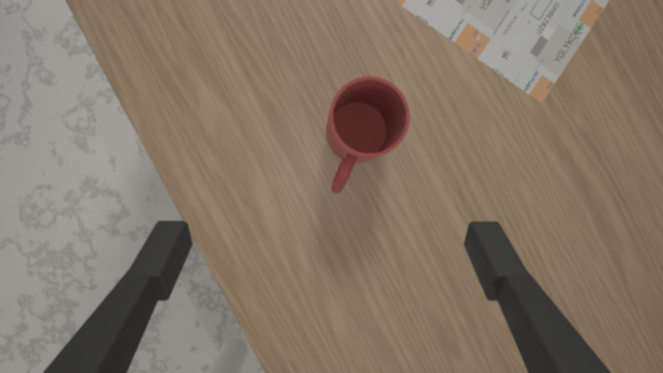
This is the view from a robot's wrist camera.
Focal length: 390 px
| sensor-to-mug located at (365, 123) distance | 41.7cm. |
| the point at (279, 195) camera distance | 41.8cm. |
| the point at (423, 246) depth | 42.5cm. |
| straight-line distance the mug located at (365, 123) to the point at (60, 267) | 126.1cm. |
| viewer distance to the point at (529, 153) | 43.0cm. |
| the point at (549, 76) distance from lens | 43.0cm. |
| the point at (60, 267) camera range | 124.5cm. |
| the point at (617, 6) or the point at (35, 360) farther away | The point at (35, 360). |
